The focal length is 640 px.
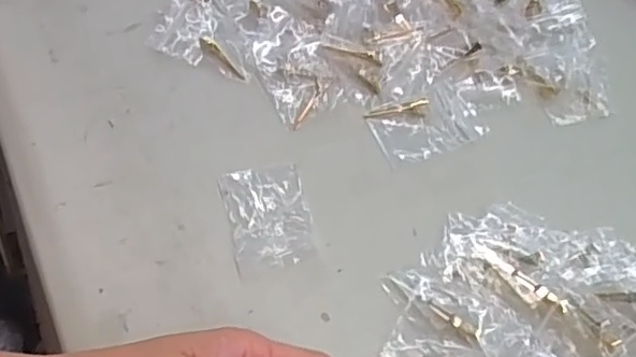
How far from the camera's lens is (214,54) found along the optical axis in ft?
1.485

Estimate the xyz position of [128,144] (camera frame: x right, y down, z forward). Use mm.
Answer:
(-121, -22, 408)

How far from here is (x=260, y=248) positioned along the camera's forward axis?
37.3 cm

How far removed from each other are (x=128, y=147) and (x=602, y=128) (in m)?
0.325

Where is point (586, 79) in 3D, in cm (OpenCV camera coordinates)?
(19.3, -7.1, 46.0)

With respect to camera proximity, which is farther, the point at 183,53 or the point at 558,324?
the point at 183,53

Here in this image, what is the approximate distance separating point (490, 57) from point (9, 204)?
0.538 meters

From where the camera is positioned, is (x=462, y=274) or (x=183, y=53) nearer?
(x=462, y=274)

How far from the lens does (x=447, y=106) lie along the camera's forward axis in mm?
443

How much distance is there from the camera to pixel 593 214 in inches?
16.51

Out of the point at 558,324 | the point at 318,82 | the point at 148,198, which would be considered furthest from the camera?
the point at 318,82

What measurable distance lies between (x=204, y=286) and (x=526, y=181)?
0.220 m

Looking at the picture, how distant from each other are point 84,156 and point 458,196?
0.237 meters

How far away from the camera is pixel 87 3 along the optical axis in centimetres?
46.9

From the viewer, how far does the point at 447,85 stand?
17.75 inches

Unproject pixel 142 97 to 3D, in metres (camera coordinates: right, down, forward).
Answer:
(-0.118, -0.054, 0.429)

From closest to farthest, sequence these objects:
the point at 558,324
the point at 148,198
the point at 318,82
the point at 558,324 → the point at 148,198 → the point at 318,82

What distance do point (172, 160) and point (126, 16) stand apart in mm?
132

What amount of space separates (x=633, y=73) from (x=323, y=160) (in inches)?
9.70

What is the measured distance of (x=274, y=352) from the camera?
0.287 meters

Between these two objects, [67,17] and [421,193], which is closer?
[421,193]

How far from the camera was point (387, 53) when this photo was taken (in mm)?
451

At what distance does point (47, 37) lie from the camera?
44.9 centimetres
